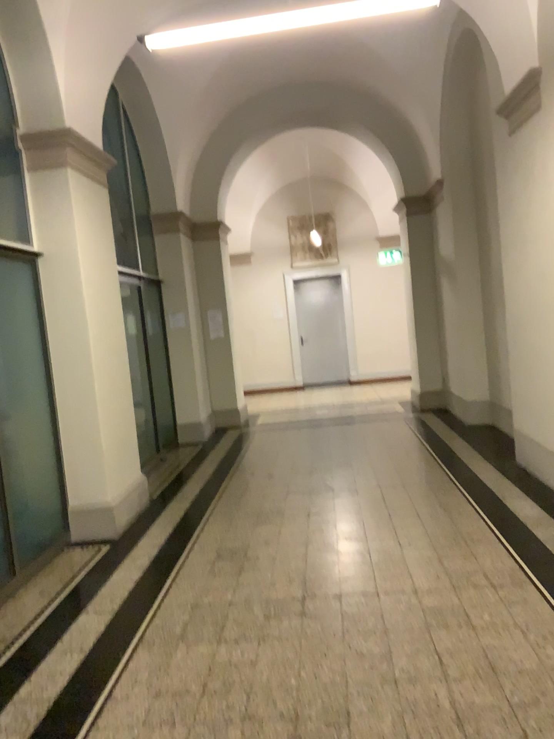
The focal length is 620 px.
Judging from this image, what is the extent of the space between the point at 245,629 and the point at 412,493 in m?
2.16

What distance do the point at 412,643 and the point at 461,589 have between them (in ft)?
1.96

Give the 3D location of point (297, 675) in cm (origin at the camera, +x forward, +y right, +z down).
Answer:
(258, 9, 131)

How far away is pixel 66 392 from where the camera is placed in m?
4.61

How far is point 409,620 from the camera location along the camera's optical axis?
2.98 m

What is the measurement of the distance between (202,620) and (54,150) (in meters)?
3.37

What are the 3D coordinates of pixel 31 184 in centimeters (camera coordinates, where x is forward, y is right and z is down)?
(448, -177, -128)

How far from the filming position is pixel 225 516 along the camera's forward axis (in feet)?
16.0

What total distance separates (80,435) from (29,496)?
0.61m

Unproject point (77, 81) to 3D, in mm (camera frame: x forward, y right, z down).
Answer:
(4559, -1458, -2067)

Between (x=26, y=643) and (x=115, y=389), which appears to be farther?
(x=115, y=389)

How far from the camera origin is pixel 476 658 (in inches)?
103

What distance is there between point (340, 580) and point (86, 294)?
109 inches

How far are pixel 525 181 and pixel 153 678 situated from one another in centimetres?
412

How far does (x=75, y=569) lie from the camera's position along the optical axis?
159 inches

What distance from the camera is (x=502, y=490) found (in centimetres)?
445

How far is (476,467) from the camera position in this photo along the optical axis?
4961 millimetres

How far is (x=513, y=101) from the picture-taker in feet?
15.8

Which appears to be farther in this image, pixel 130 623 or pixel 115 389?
pixel 115 389

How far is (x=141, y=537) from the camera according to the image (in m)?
4.57
